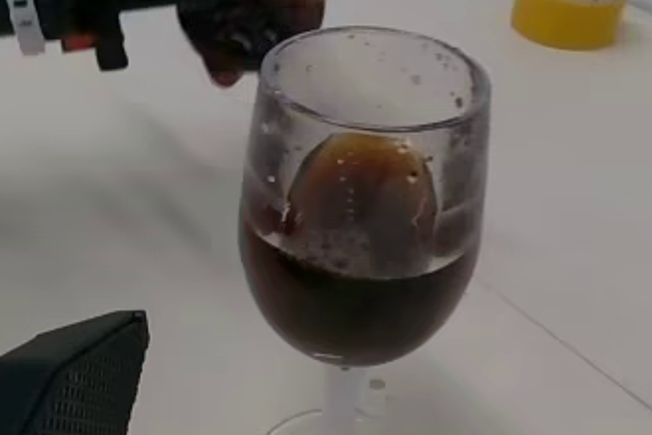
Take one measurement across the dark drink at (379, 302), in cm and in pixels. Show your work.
Actual size ~ 5.7 cm
Edges: (249, 288), (453, 310)
Apparent size = sqrt((453 - 249)**2 + (310 - 288)**2) = 205 px
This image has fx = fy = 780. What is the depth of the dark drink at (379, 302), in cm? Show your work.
Depth = focal length * actual size / apparent size = 780 * 5.7 / 205 = 21.7 cm
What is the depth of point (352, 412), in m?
0.285
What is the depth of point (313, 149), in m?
0.186
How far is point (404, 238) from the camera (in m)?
0.193
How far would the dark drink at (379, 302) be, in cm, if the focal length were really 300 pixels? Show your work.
Depth = focal length * actual size / apparent size = 300 * 5.7 / 205 = 8.3 cm
